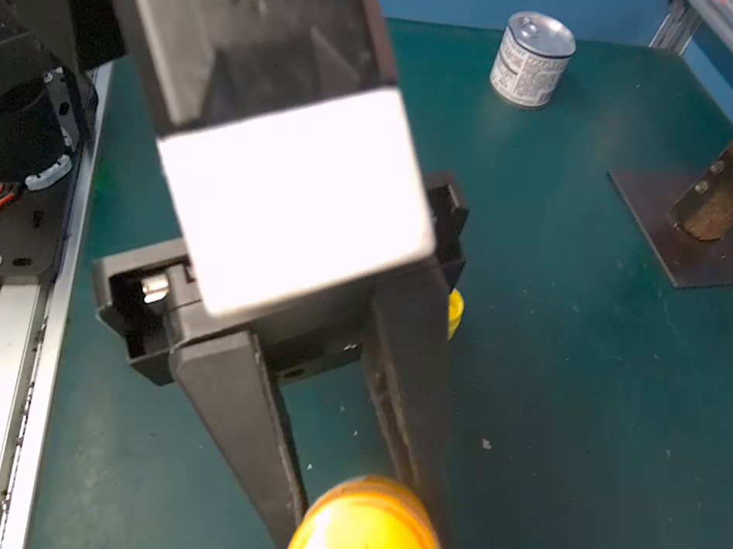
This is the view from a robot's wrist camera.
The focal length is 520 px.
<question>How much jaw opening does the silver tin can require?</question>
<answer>Roughly 7.2 centimetres</answer>
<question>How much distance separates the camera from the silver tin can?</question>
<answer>Roughly 55.3 centimetres</answer>
